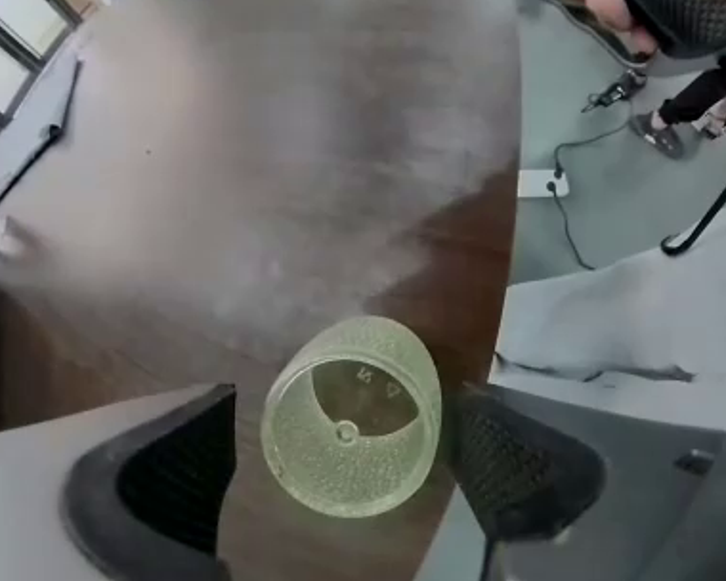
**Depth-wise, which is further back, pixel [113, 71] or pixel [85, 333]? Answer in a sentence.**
In this photo, of pixel [113, 71] and pixel [85, 333], the more distant one is pixel [113, 71].

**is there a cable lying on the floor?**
yes, a dark one

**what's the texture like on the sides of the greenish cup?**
bumpy and pebbled

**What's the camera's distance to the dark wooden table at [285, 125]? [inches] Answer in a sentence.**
The estimated depth of the dark wooden table at [285, 125] from the camera is 8.0 inches.

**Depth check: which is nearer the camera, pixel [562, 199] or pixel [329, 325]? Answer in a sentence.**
Of pixel [329, 325] and pixel [562, 199], the one nearer the lens is pixel [329, 325].

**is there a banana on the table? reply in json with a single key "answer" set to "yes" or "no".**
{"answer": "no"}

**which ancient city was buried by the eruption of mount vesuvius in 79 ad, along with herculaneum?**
the roman city of pompeii was buried by that eruption.

